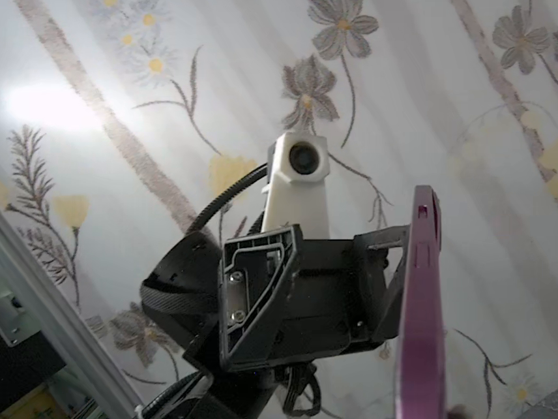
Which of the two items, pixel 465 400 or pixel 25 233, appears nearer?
pixel 465 400

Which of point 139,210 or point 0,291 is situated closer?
point 139,210

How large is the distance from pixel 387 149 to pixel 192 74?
1.031 feet

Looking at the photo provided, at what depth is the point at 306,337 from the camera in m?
0.273

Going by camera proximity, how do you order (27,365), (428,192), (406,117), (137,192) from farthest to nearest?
(27,365), (137,192), (406,117), (428,192)

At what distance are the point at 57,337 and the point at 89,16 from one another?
0.448m

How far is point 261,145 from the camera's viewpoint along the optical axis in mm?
738

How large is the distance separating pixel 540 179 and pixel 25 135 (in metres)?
0.798

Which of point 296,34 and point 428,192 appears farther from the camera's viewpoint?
point 296,34

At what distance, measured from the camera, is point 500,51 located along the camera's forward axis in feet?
2.146

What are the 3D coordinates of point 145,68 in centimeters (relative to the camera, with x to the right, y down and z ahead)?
(-18.2, -19.8, 74.7)

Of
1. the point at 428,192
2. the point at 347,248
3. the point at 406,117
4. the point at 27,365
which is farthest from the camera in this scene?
the point at 27,365

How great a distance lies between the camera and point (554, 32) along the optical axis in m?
0.631

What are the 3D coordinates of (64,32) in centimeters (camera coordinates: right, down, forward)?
(-28.7, -23.9, 75.7)

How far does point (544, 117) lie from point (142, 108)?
640 millimetres

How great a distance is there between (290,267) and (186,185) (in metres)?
0.540

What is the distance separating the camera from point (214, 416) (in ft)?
1.228

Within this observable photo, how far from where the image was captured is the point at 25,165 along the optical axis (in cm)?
79.3

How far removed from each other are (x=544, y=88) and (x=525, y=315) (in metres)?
0.377

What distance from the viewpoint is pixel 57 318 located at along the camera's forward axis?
80.0cm

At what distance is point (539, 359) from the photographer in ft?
2.329

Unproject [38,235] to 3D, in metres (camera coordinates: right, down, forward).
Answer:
(-0.332, 0.034, 0.806)

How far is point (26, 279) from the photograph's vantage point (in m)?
0.795
